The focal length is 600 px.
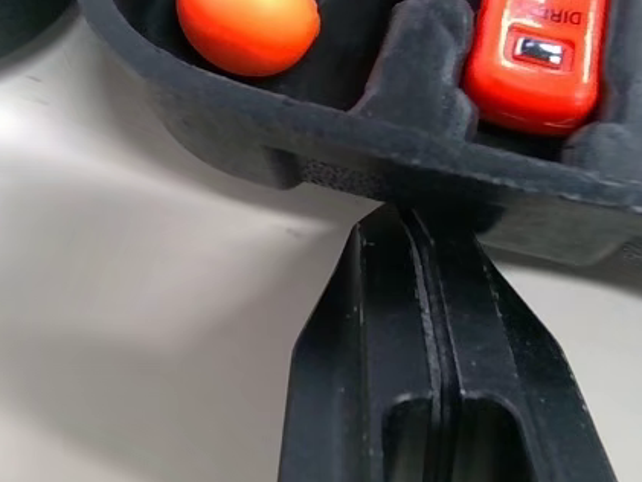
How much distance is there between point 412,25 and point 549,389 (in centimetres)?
5.5

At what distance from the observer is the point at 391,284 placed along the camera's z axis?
0.229ft

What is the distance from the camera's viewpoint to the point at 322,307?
2.80 inches

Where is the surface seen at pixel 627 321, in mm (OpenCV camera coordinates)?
(51, 13, 99)

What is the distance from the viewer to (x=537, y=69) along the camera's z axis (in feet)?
0.282

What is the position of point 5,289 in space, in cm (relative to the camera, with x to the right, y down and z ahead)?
(-5.2, 0.8, 10.2)

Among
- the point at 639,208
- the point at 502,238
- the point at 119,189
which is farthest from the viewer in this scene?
the point at 119,189

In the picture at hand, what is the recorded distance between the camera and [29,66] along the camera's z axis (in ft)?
0.375

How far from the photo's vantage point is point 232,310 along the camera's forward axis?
0.329 feet

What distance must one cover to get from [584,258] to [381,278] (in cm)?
3.4

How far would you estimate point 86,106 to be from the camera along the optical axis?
0.112 meters

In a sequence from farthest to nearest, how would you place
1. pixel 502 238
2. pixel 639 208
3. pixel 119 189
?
pixel 119 189 > pixel 502 238 > pixel 639 208

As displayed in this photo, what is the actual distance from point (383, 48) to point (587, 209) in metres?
0.038

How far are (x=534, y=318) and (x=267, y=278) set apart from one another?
0.048m

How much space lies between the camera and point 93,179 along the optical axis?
108 millimetres

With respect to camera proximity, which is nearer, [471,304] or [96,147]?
[471,304]

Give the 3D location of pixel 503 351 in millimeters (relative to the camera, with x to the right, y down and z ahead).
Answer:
(19, 11, 62)

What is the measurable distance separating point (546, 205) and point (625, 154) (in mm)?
16

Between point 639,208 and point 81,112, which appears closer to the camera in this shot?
point 639,208

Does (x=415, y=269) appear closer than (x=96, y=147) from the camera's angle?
Yes

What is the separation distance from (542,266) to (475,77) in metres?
0.035

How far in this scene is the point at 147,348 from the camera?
0.098m

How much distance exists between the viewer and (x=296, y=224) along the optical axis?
10.5 centimetres
